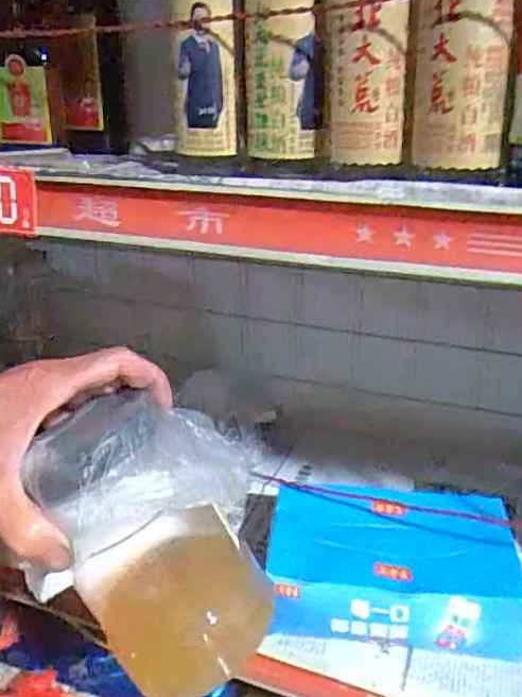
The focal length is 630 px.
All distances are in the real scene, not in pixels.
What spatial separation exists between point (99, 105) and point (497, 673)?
60.4 cm

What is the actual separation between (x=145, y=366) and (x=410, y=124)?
9.64 inches

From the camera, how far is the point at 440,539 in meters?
0.51

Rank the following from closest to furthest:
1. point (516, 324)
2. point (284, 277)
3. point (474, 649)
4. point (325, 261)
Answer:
1. point (325, 261)
2. point (474, 649)
3. point (516, 324)
4. point (284, 277)

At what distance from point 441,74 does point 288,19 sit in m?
0.12

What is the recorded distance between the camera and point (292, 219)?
34.3 cm

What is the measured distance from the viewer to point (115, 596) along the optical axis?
15.15 inches

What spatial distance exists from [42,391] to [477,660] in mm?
369

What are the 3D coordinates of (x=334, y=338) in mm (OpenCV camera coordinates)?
(84, -12, 716)

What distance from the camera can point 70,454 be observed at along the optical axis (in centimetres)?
31.4

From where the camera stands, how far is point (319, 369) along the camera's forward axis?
742 millimetres

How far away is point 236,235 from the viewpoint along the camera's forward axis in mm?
363

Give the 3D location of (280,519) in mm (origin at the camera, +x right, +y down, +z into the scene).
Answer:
(16, 140, 529)

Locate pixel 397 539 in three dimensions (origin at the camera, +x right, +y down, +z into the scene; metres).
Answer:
(0.110, 0.152, 0.514)

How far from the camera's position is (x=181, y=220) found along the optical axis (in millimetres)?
370

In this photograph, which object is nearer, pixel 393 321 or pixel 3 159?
pixel 3 159

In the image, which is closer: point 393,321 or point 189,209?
point 189,209

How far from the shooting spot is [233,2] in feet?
1.49

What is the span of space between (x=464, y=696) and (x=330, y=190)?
0.36 metres

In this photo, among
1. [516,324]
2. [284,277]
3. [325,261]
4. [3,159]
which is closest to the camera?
[325,261]

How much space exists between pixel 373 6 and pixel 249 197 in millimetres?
168

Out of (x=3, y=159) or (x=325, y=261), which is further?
(x=3, y=159)

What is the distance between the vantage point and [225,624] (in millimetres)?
369
